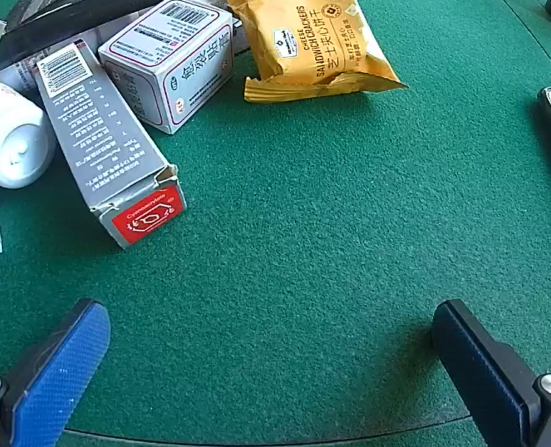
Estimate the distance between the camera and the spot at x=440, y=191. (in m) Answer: 0.140 m
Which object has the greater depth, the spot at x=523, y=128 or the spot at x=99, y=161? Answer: the spot at x=523, y=128
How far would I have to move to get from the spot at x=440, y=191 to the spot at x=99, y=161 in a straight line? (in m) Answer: 0.122 m
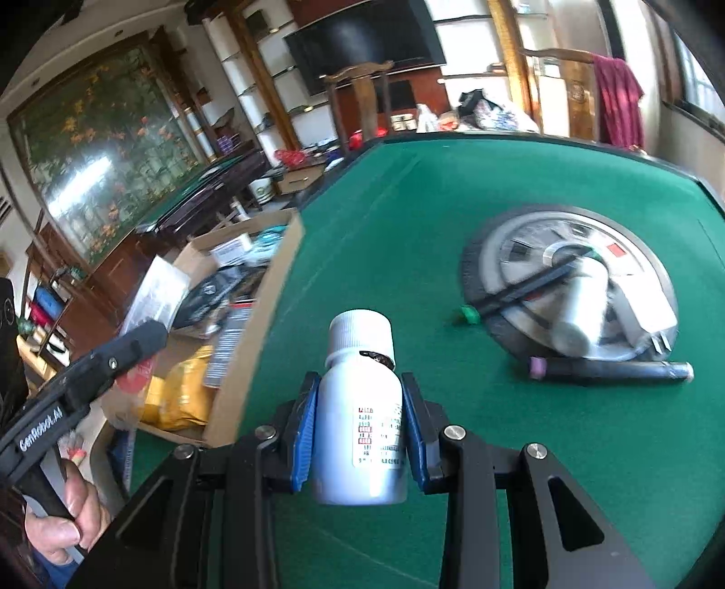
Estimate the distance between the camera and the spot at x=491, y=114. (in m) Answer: 1.254 m
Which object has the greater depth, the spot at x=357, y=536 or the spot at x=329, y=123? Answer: the spot at x=329, y=123
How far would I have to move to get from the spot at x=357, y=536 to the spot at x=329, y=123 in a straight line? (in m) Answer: 2.842 m
